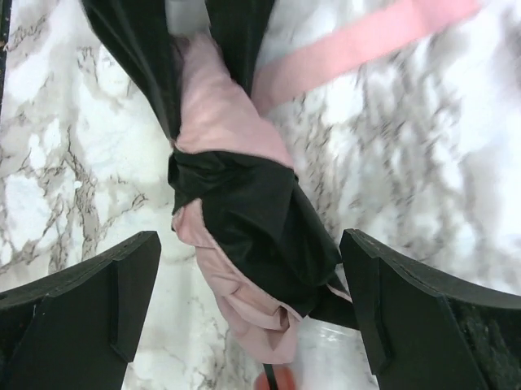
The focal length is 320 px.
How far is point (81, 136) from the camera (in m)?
0.238
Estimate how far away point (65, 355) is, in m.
0.079
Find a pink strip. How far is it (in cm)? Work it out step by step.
Location: (384, 32)
Edge pixels: (352, 24), (369, 59)
Span in pixels = sqrt((369 - 352)^2 + (59 - 24)^2) = 39 px
Actual span ≈ 2.7 cm
Depth = focal length * actual span / span in pixels = 320 * 2.7 / 39 = 22.2 cm
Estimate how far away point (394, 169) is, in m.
0.207
